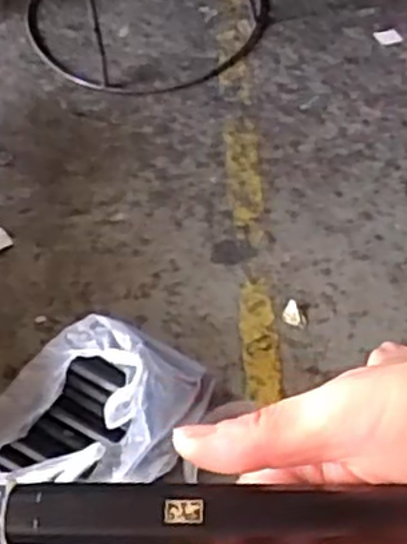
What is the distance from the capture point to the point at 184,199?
1.020 m

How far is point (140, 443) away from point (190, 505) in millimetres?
512

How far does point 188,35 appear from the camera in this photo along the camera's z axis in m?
1.176

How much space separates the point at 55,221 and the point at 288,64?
38.7cm

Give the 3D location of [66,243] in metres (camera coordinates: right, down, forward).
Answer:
(-0.164, -0.034, 1.002)

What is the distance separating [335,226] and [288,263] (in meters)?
0.081

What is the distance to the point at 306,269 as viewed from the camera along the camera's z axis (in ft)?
3.130

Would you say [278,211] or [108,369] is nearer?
[108,369]

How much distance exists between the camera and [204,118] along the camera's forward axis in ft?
3.582

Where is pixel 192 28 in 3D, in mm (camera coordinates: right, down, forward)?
(-14, -354, 1182)

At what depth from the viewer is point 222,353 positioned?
35.70 inches

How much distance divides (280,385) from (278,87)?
43.5cm

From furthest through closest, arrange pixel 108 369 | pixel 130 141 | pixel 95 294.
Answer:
pixel 130 141, pixel 95 294, pixel 108 369

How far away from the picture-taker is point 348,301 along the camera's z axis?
93.0 cm

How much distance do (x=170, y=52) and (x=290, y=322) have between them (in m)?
0.462

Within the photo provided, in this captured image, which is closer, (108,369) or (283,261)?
(108,369)

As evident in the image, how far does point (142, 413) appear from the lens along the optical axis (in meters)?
0.752

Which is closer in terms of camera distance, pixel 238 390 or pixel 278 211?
pixel 238 390

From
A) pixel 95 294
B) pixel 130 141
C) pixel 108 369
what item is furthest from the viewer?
pixel 130 141

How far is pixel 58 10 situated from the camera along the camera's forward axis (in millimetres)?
1216

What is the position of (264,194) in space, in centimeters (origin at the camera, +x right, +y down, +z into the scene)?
(7.8, -9.7, 101.4)

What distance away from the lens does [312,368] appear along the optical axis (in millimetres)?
881

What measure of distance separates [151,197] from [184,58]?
0.239 meters
